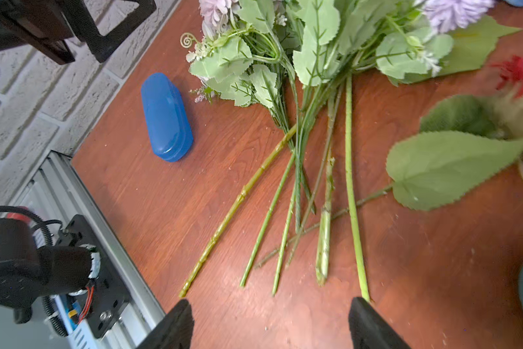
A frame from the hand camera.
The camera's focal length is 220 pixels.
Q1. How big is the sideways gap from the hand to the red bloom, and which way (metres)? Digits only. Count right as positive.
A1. 0.20

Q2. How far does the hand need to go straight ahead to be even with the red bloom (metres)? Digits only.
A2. 0.12

